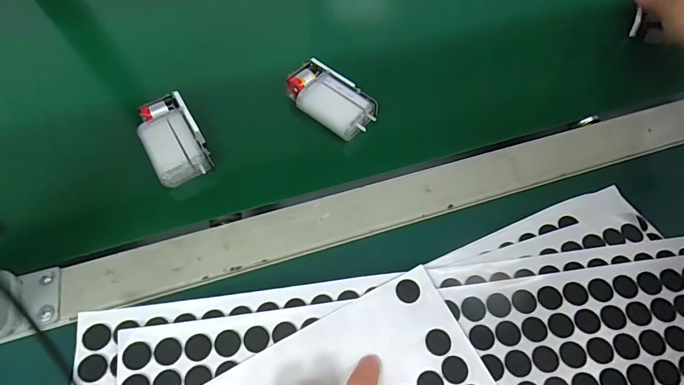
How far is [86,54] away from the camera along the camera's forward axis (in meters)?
0.606

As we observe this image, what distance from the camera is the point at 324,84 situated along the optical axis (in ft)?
1.138

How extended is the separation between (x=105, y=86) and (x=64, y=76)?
68 millimetres

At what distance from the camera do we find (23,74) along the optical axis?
0.530 metres

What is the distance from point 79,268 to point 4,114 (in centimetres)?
37.2

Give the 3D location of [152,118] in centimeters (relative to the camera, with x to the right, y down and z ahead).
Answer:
(-15.4, -6.1, 32.8)

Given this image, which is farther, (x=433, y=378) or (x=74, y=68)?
(x=74, y=68)

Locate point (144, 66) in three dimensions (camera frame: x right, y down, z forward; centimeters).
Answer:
(-34.2, -21.8, 69.7)

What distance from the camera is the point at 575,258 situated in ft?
0.887

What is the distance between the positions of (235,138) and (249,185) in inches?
4.31

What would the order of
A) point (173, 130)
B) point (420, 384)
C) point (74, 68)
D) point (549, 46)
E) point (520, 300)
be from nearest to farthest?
point (420, 384)
point (520, 300)
point (173, 130)
point (74, 68)
point (549, 46)

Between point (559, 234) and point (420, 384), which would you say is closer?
point (420, 384)

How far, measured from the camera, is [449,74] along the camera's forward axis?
2.562 ft

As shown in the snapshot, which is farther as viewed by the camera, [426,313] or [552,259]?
[552,259]

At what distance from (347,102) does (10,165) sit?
48.4 centimetres

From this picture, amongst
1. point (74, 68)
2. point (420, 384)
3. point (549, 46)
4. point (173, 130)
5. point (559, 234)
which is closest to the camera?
point (420, 384)

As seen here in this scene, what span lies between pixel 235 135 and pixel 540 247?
0.720m

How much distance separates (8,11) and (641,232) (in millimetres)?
702

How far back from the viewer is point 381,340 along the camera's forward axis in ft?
0.774

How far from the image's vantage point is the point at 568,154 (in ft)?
1.114

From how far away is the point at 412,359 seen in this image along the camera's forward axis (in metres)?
0.231

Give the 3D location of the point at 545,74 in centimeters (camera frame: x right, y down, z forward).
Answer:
(34.2, -19.8, 67.6)

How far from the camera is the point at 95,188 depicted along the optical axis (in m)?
0.666
